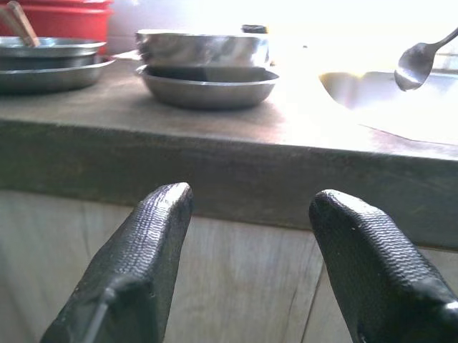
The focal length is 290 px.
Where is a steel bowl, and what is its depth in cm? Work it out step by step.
Position in the image: (161, 48)
Edge pixels: (137, 47), (268, 52)
Apparent size = sqrt((268 - 137)^2 + (52 - 47)^2) = 131 px
Real size ≈ 13.4 cm
Distance = focal length * real size / apparent size = 290 * 13.4 / 131 = 29.7 cm
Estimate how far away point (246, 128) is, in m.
0.253
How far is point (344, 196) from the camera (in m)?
0.091
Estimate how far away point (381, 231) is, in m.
0.070
